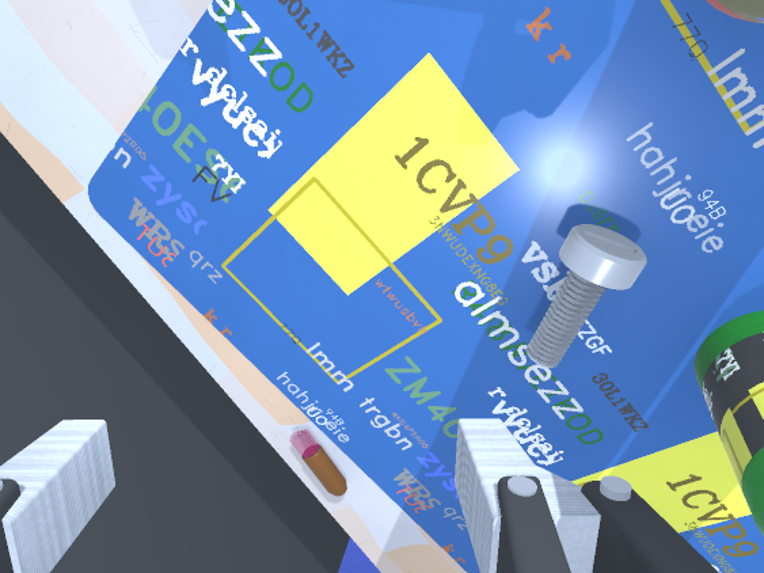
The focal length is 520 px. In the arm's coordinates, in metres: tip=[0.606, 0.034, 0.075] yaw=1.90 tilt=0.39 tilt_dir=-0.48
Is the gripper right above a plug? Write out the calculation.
Plug: pixel (319, 462)
Going straight down, the gripper lands at: (417, 212)
Offset right in the picture ≈ -0.050 m
Offset up in the picture ≈ -0.166 m
Picture right, in the arm's axes = (cos(yaw), sin(yaw)) = (cos(1.90), sin(1.90)) = (-0.323, 0.946)
Picture up, in the arm's axes = (-sin(yaw), cos(yaw)) = (-0.946, -0.323)
Move = offset right · picture right + offset up · picture up = -0.050 · (-0.323, 0.946) + (-0.166) · (-0.946, -0.323) = (0.173, 0.006) m
Goal = tip + move = (0.606, 0.034) + (0.173, 0.006) = (0.779, 0.040) m
Length of the move = √(0.173² + 0.006²) = 0.173 m
Lined up (within 0.02 m)? 0.173 ≥ 0.02, so no
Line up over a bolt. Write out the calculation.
Bolt: pixel (578, 295)
Going straight down, the gripper lands at: (417, 212)
Offset right in the picture ≈ 0.072 m
Offset up in the picture ≈ -0.019 m
Picture right, in the arm's axes = (cos(yaw), sin(yaw)) = (cos(1.90), sin(1.90)) = (-0.323, 0.946)
Picture up, in the arm's axes = (-sin(yaw), cos(yaw)) = (-0.946, -0.323)
Move = offset right · picture right + offset up · picture up = 0.072 · (-0.323, 0.946) + (-0.019) · (-0.946, -0.323) = (-0.005, 0.074) m
Goal = tip + move = (0.606, 0.034) + (-0.005, 0.074) = (0.601, 0.108) m
Length of the move = √((-0.005)² + 0.074²) = 0.074 m
Already lined up (within 0.02 m)? 0.074 ≥ 0.02, so no
